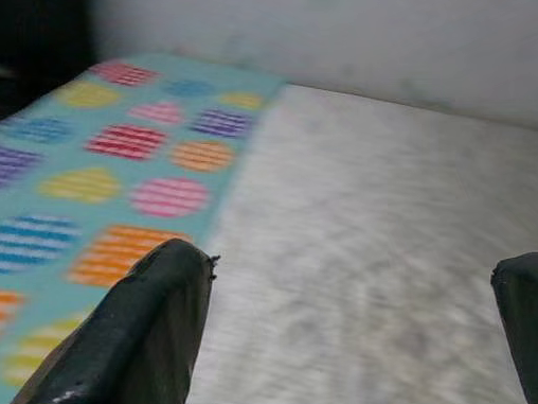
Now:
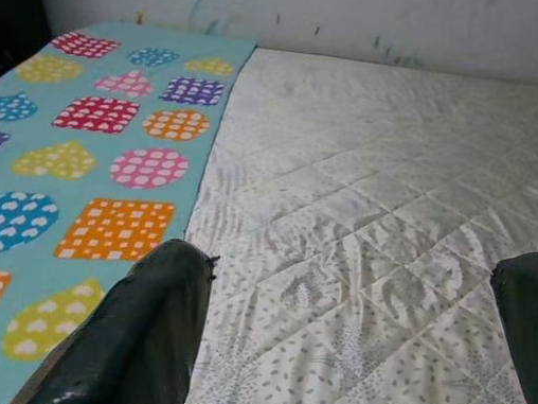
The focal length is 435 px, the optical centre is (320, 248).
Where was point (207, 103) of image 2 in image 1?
[231, 135]
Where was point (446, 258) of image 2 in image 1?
[454, 309]
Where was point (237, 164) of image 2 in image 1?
[254, 199]
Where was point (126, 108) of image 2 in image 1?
[154, 136]
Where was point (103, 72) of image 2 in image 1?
[137, 100]
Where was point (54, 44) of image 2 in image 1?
[93, 71]
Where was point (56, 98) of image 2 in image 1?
[90, 123]
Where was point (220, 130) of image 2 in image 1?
[241, 163]
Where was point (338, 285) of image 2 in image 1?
[340, 331]
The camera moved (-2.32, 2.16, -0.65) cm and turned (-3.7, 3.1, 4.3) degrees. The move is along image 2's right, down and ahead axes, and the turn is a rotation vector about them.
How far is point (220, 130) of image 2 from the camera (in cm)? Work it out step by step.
Same point in image 1: (241, 163)
Lens distortion: small
With the camera's turn undone = (241, 163) rotated by (3.7, -3.1, -4.3) degrees = (208, 140)
Shift in x = 208 - 220 = -12 px
Pixels from centre = 208 - 320 = -112 px
Depth = (focal length * move right - pixels from centre * move ahead) / shift = (435 * (-2.32) - (-112) * (-0.65)) / (-12) = (-1009.2 - 72.8) / (-12) = -1082 / (-12) = 90.2 cm
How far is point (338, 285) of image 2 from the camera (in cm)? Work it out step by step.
Same point in image 1: (340, 331)
Lens distortion: small
With the camera's turn undone = (340, 331) rotated by (3.7, -3.1, -4.3) degrees = (321, 301)
Shift in x = 321 - 338 = -17 px
Pixels from centre = 321 - 320 = 1 px
Depth = (focal length * move right - pixels from centre * move ahead) / shift = (435 * (-2.32) - 1 * (-0.65)) / (-17) = (-1009.2 - (-0.65)) / (-17) = -1008.55 / (-17) = 59.3 cm
